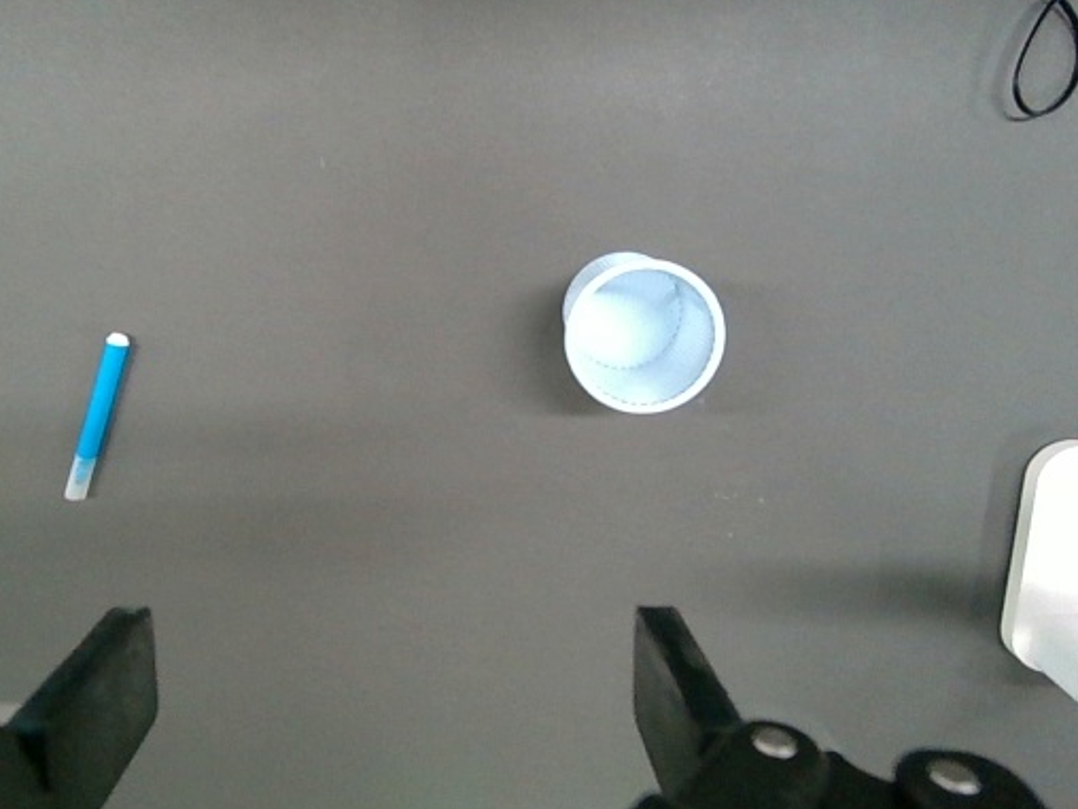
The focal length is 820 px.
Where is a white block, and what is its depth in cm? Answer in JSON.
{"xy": [1062, 574], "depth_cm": 56.5}
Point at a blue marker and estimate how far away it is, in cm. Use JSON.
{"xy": [98, 415], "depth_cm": 60.0}
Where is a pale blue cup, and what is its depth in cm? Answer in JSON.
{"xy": [641, 336], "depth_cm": 55.5}
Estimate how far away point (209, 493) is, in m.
0.614
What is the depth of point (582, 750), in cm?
63.3
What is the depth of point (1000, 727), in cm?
60.6
